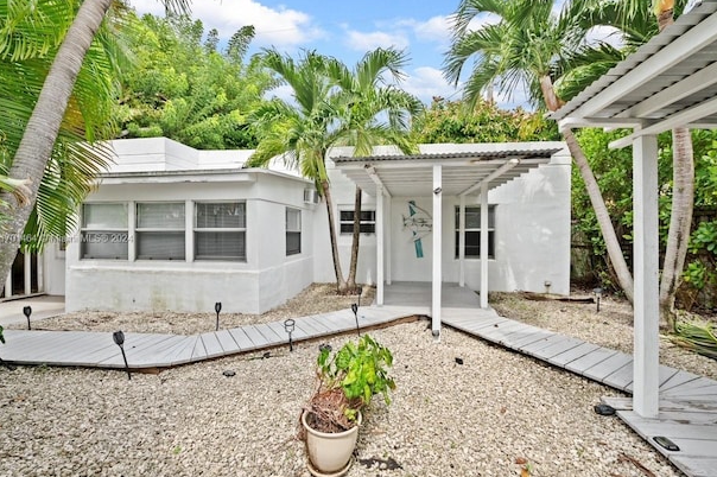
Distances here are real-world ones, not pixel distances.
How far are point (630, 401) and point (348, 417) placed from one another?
2930 mm

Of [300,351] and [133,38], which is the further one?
[300,351]

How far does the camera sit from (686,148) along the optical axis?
4.93 metres

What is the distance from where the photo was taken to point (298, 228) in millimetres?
9490

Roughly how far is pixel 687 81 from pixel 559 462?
9.96 ft

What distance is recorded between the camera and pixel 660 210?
7.14 metres

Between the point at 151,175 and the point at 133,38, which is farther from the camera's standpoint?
the point at 151,175

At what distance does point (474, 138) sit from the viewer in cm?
1314

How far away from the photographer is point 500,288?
9369mm

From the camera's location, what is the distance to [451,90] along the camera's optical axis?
24.8 feet

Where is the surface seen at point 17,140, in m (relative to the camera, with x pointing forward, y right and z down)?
(2.47, -2.35, -0.68)

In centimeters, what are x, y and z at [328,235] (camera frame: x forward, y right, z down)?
(1041, -89, -9)

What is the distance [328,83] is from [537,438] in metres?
7.48

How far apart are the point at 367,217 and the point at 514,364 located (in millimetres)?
6466

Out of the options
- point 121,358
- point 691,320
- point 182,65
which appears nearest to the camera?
point 121,358

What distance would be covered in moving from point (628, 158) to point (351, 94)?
667cm

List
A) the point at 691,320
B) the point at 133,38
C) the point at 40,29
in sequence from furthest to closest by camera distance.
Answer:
the point at 691,320, the point at 133,38, the point at 40,29

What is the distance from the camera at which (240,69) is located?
21.3m

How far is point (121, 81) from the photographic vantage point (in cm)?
408

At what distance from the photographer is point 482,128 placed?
13.3m

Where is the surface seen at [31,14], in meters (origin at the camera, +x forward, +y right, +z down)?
(2.24, -2.04, -1.40)

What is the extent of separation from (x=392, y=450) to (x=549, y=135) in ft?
44.8

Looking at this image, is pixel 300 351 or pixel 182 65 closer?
pixel 300 351
